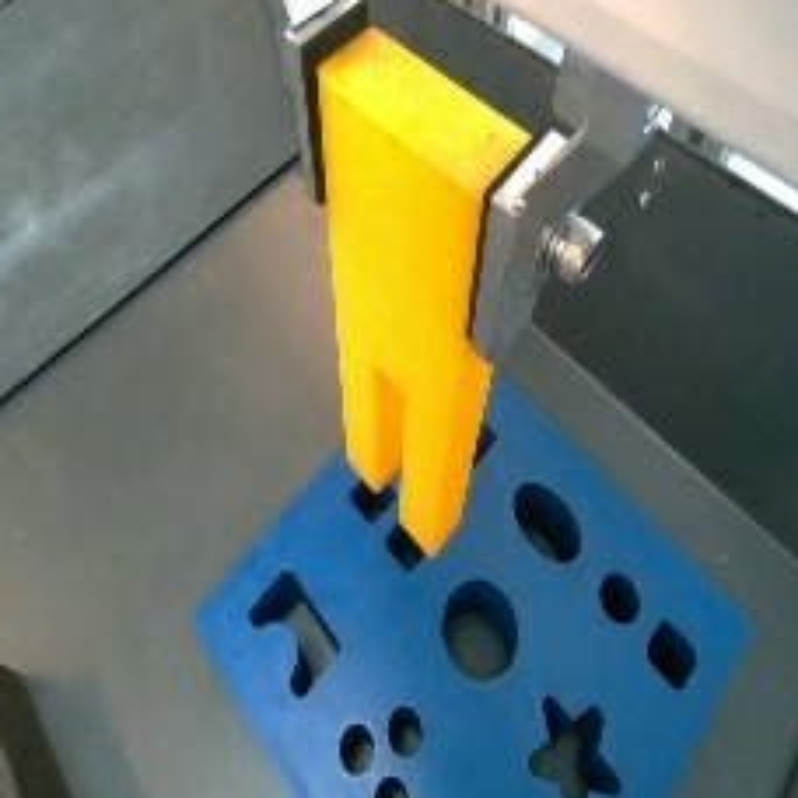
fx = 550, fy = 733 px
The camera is 36.8 cm above the table.
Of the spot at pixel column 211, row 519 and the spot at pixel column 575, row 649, the spot at pixel column 211, row 519 is lower.
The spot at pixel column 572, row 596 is 5.0 cm above the table.
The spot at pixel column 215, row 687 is 0.0 cm above the table.
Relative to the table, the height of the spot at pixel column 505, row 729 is 5.0 cm.
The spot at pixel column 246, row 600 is 4.9 cm above the table.
